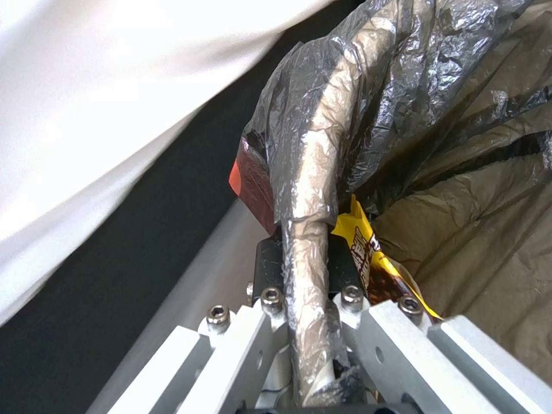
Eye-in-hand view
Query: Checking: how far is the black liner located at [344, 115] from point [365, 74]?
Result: around 1.4 centimeters
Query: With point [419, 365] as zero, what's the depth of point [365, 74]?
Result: around 3.8 centimeters
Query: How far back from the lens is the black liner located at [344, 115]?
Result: around 10.0 centimeters
